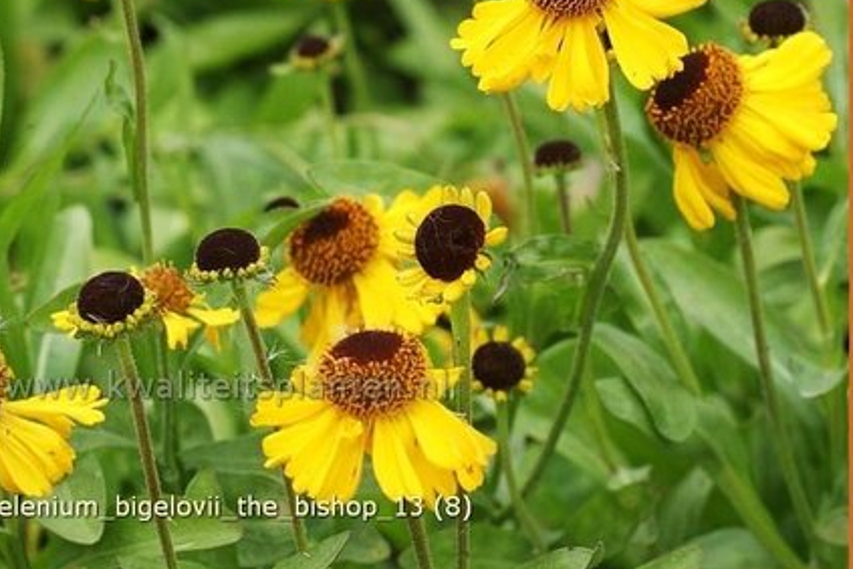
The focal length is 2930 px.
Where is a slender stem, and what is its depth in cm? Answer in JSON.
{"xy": [593, 283], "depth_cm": 52.9}
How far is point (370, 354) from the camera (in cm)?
49.1
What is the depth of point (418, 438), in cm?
48.3
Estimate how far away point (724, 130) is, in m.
0.53
